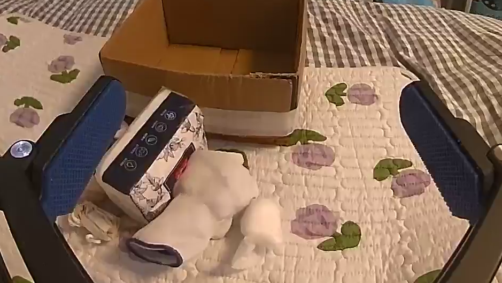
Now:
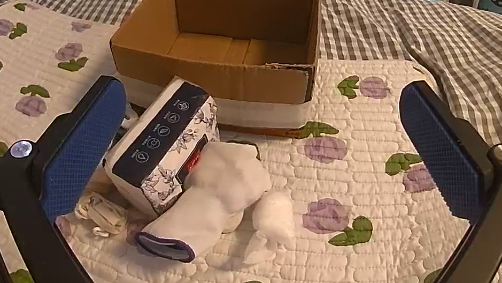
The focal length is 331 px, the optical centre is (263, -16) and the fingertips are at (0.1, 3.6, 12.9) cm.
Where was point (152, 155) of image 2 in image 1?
[140, 163]
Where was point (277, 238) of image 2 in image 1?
[265, 244]
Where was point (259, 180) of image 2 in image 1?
[246, 187]
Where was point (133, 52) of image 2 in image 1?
[122, 64]
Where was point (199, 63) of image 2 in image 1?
[186, 74]
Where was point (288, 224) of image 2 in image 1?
[276, 231]
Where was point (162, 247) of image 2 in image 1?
[152, 253]
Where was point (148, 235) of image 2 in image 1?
[138, 241]
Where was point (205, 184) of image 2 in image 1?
[193, 192]
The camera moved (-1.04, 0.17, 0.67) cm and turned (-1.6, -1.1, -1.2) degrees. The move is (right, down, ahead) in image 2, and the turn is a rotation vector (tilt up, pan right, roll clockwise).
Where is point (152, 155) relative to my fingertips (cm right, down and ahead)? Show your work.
Same point in image 1: (140, 163)
Lens distortion: too large to triangulate
Depth ~ 22.1 cm
Right of the camera ~ -8.6 cm
Down from the camera ~ 13.3 cm
Offset = (right, down, depth) - fingertips = (-8.6, 13.3, 22.1) - (0.1, 3.6, 12.9) = (-8.7, 9.7, 9.2) cm
Between the fingers? no
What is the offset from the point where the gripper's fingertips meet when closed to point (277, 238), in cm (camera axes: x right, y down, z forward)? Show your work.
Same point in image 1: (265, 244)
Lens distortion: too large to triangulate
Depth ~ 21.4 cm
Right of the camera ~ 1.2 cm
Down from the camera ~ 21.0 cm
Offset = (right, down, depth) - fingertips = (1.2, 21.0, 21.4) - (0.1, 3.6, 12.9) = (1.1, 17.4, 8.5) cm
Between the fingers? no
